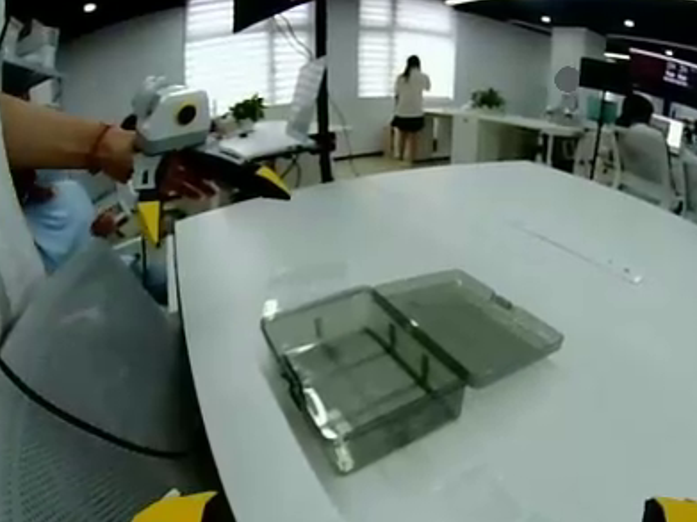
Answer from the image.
- I'd like to know how much farther the spot at x=360, y=218 is than the spot at x=639, y=521 from where the camera is. No need to be exact.
- 56 centimetres
- I'd like to know how much farther the spot at x=287, y=405 is than the spot at x=396, y=478 from where the camera is. No need to be exact.
- 8 centimetres
- I'd like to know how much farther the spot at x=671, y=282 is than the spot at x=163, y=129 from where the camera is. No need to be exact.
- 10 centimetres
- I want to know how far the spot at x=478, y=134 is from the camera. No need to be exact.
- 366 centimetres
